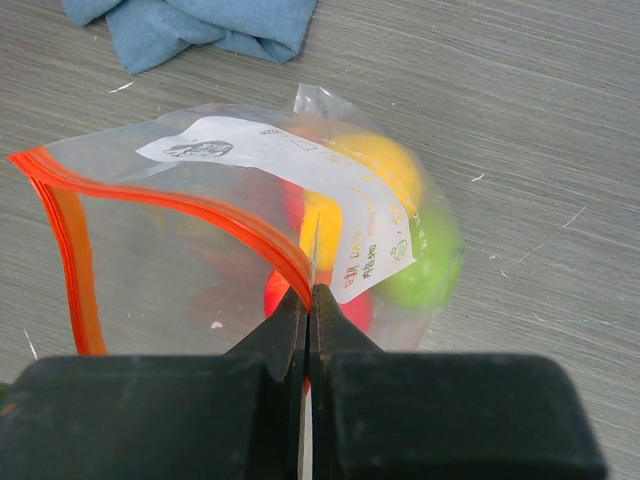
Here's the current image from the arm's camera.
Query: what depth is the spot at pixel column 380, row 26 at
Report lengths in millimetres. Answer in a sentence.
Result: The spot at pixel column 380, row 26 appears at a camera distance of 360mm.
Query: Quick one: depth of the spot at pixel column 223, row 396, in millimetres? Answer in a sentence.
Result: The camera depth at the spot at pixel column 223, row 396 is 33mm.
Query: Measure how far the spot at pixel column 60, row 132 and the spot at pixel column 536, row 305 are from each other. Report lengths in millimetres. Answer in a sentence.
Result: A string stretched from the spot at pixel column 60, row 132 to the spot at pixel column 536, row 305 would measure 468mm.
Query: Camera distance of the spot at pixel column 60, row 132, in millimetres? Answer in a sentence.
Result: The depth of the spot at pixel column 60, row 132 is 369mm.
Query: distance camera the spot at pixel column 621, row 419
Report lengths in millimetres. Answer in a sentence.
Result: Looking through the camera, the spot at pixel column 621, row 419 is about 341mm away.
